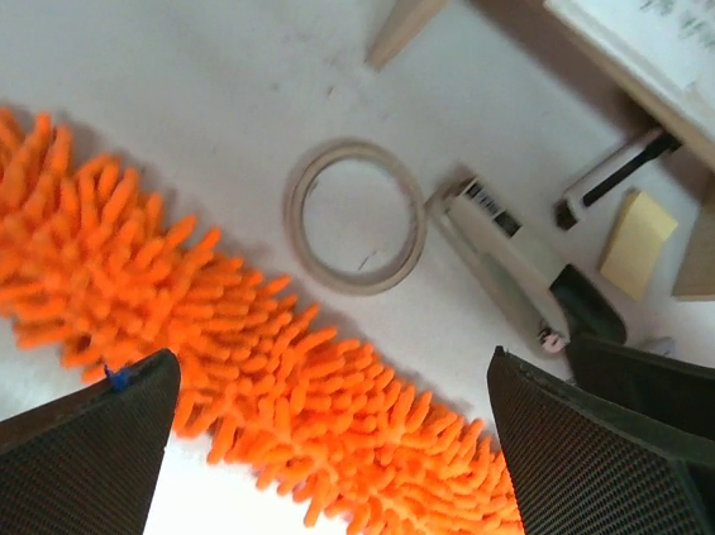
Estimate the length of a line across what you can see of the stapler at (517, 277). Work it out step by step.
Actual size ≈ 5.4 cm
Edge pixels: (493, 299), (551, 248)
Apparent size = √((551 − 493)² + (299 − 248)²) = 77 px
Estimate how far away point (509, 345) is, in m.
0.356
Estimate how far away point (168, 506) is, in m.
0.270
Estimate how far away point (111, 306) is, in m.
0.229
